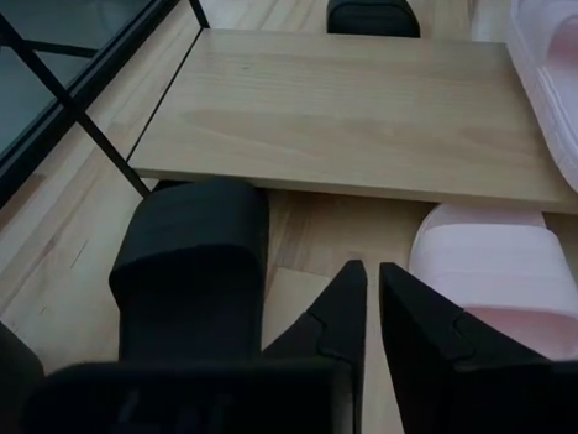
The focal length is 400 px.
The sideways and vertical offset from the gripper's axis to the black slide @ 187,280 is 0.11 m to the left and 0.07 m down.
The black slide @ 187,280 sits 0.18 m from the gripper's fingertips.
